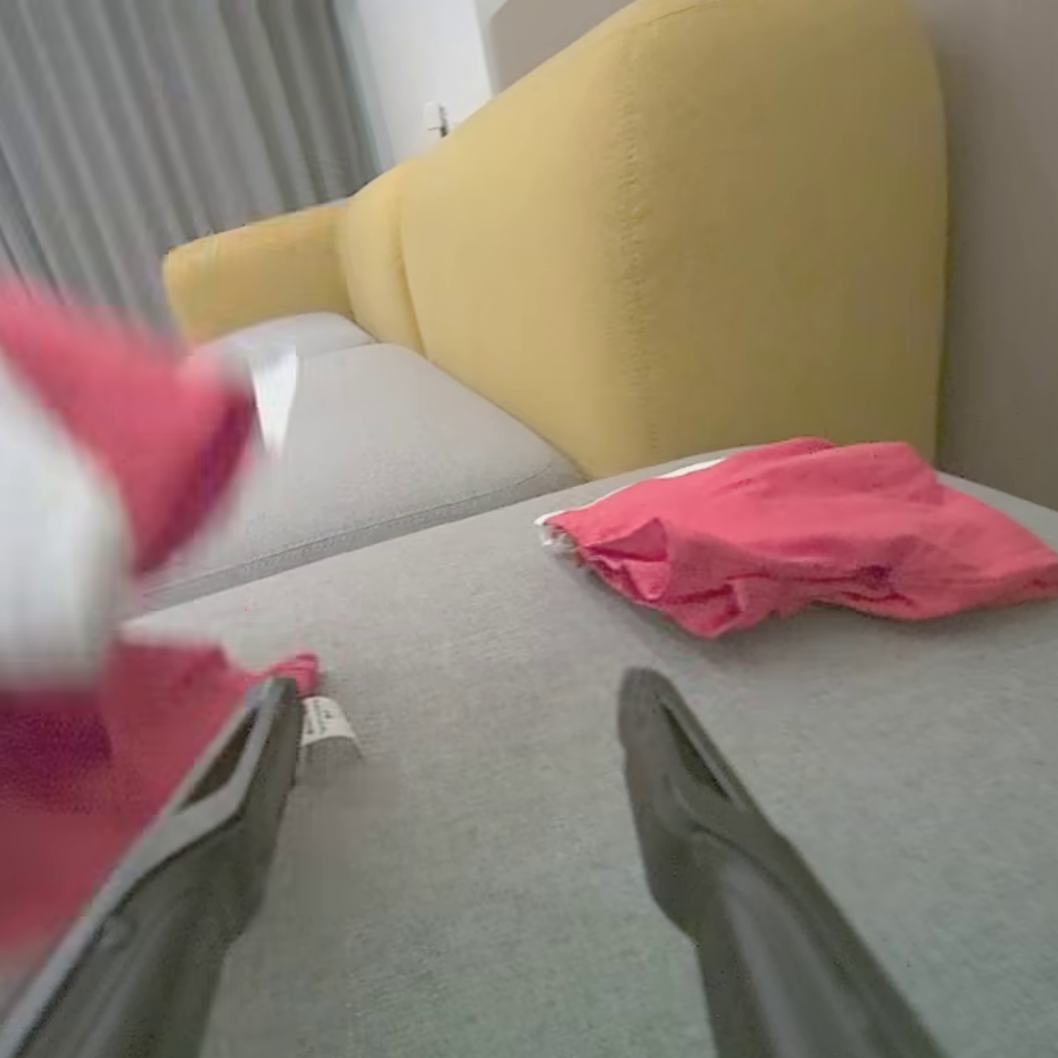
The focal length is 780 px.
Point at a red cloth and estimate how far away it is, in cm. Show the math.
Pixel: (815, 533)
Edge pixels: (564, 553), (1008, 518)
Size in pixels = sqrt((1008 - 564)**2 + (553 - 518)**2) = 445 px
Actual size ~ 18.1 cm
Distance from the camera = focal length * actual size / size in pixels = 780 * 18.1 / 445 = 31.7 cm
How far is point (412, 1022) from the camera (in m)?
0.21
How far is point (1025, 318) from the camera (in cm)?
63.0
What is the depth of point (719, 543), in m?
0.29
